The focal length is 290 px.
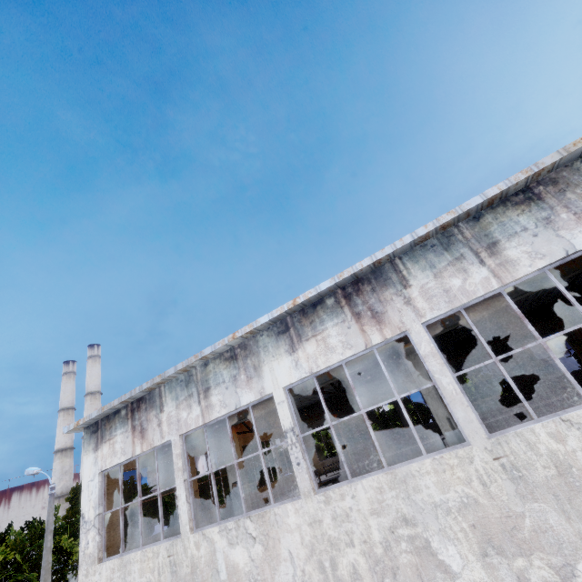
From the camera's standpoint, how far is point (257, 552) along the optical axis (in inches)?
283

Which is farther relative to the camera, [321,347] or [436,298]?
[321,347]

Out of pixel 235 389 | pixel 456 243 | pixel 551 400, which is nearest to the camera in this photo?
pixel 456 243

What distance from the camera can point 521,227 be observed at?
6684mm

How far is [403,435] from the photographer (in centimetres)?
2228

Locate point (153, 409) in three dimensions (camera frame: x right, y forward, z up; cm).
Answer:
(-490, 1034, -422)

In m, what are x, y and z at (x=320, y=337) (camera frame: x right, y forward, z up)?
(0.83, 8.18, -1.32)

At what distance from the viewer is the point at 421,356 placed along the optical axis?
275 inches

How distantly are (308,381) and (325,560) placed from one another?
17.1ft

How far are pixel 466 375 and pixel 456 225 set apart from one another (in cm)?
2626

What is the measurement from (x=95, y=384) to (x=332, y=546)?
5245cm

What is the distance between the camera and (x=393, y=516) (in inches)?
242

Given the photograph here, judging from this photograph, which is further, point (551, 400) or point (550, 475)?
point (551, 400)

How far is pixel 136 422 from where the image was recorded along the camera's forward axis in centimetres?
1053

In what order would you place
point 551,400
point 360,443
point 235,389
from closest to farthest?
point 235,389 → point 551,400 → point 360,443

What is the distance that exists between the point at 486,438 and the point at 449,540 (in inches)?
80.7

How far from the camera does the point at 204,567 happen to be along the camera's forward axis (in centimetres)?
771

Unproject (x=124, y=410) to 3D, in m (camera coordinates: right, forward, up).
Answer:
(-6.33, 11.04, -4.54)

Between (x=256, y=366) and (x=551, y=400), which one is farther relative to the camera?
(x=551, y=400)

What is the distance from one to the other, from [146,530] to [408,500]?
50.8 meters

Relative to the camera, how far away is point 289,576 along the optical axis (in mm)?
6703

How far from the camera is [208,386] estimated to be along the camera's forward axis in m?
9.50

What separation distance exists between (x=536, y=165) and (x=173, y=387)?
12.0 m
